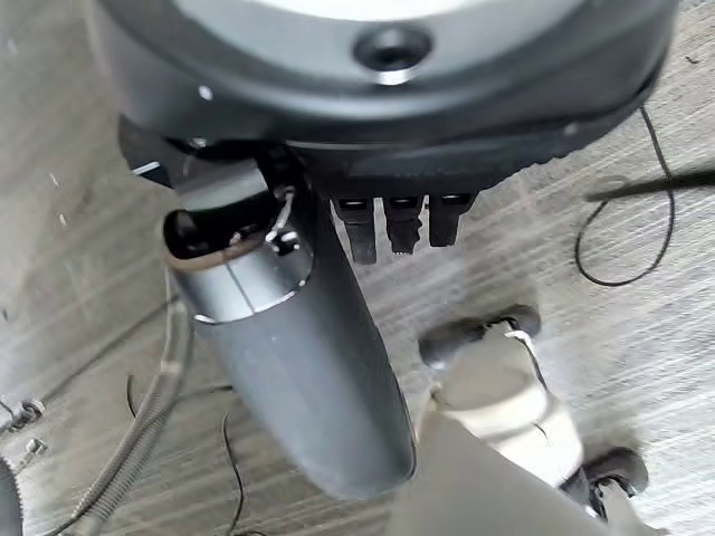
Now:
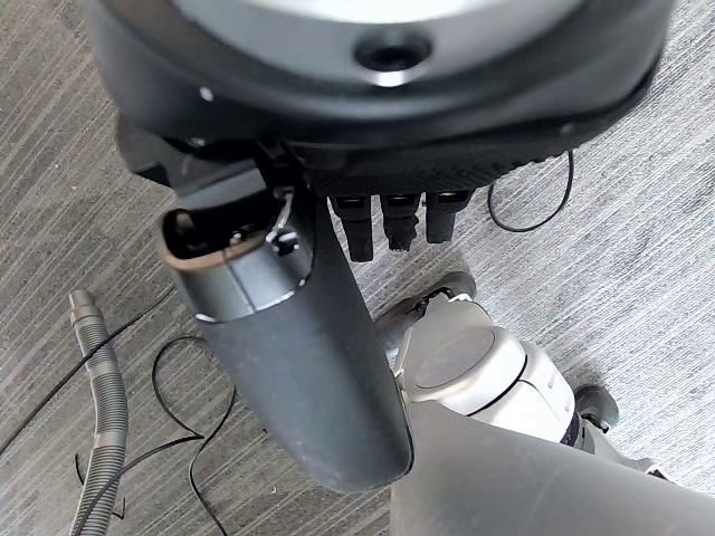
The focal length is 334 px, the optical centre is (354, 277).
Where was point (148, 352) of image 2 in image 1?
hidden
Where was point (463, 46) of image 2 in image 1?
on the gripper
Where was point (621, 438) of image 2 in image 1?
[645, 511]
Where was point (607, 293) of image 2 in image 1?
[673, 366]
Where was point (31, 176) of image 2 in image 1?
hidden
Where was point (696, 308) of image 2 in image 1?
out of view
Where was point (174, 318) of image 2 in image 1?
hidden
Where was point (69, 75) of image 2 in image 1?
hidden
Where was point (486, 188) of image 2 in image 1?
[577, 233]
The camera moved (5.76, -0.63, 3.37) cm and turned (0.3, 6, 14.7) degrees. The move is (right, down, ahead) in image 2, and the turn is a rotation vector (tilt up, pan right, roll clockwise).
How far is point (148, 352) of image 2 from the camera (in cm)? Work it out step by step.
Match in image 1: hidden, so can't triangulate
Estimated depth: about 59.5 cm
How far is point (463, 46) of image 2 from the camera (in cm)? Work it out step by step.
Match in image 1: it moves with the camera, so can't triangulate
Estimated depth: about 4.2 cm
